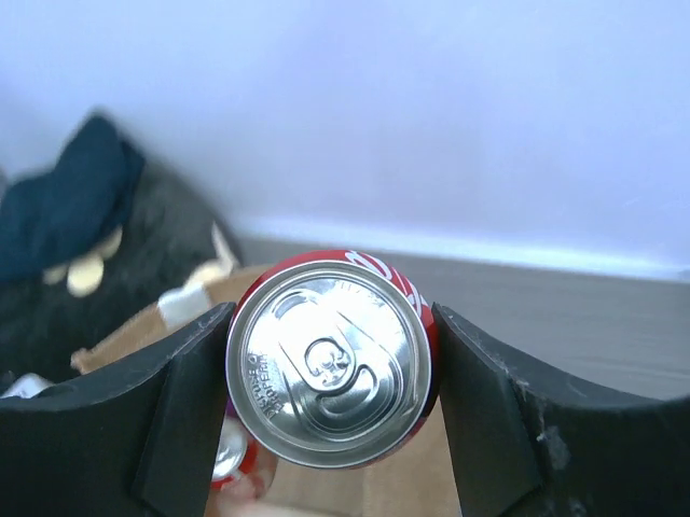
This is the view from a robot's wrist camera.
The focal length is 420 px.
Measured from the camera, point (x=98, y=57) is 522 mm away.
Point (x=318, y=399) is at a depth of 109 mm.
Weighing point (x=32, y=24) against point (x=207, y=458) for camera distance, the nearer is point (x=207, y=458).
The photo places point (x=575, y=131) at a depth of 484 mm.
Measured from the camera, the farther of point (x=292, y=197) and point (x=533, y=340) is point (x=292, y=197).
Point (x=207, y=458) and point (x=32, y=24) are 614 mm apart.
